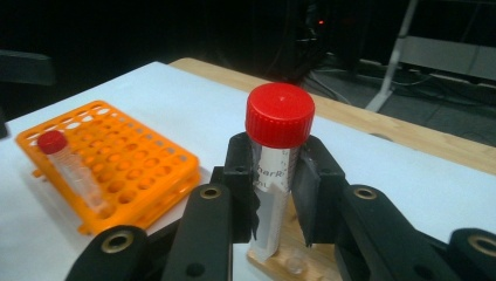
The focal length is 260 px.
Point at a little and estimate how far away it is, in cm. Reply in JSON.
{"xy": [70, 170], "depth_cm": 21.5}
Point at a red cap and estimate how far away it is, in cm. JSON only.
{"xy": [280, 117], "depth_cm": 6.2}
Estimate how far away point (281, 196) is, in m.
0.088
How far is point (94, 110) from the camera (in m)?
0.389
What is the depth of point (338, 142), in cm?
37.8
